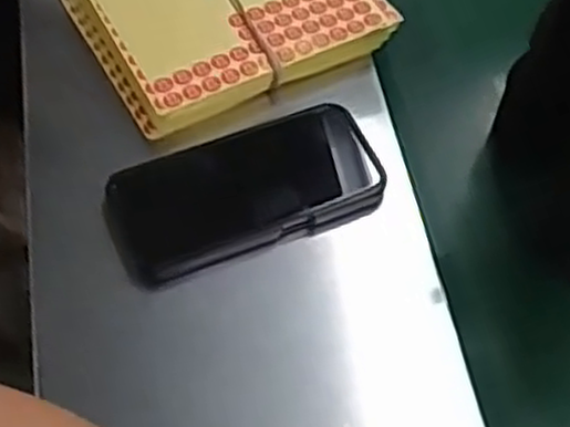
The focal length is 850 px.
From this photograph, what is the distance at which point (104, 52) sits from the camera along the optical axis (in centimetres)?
60.8

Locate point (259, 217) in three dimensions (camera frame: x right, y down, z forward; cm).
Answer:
(-1.6, 0.3, 52.8)

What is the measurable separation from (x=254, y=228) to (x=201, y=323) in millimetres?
67

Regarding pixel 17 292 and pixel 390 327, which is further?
pixel 17 292

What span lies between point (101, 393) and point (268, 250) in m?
0.13

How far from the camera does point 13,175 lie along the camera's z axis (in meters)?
1.22

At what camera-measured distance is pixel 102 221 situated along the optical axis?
1.753 ft

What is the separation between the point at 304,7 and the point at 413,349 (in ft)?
1.17

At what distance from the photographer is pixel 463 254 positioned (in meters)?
0.76

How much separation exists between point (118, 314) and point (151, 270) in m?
0.03

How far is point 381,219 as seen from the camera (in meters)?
0.71

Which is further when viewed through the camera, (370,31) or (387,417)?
(387,417)

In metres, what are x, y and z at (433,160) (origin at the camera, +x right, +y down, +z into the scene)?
(0.195, -0.069, 1.118)

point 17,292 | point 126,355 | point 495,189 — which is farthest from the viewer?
point 17,292

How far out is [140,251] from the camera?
1.737 feet

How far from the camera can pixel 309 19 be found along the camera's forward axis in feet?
1.98

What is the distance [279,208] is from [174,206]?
6.5 centimetres

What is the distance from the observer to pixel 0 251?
1099 millimetres

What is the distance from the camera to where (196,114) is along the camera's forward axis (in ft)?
1.87

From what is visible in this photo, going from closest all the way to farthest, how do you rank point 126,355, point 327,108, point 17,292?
point 126,355, point 327,108, point 17,292

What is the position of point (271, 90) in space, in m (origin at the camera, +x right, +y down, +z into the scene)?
(-0.009, -0.085, 0.599)

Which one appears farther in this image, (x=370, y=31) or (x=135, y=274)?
(x=370, y=31)

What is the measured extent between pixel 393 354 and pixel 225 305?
304 millimetres
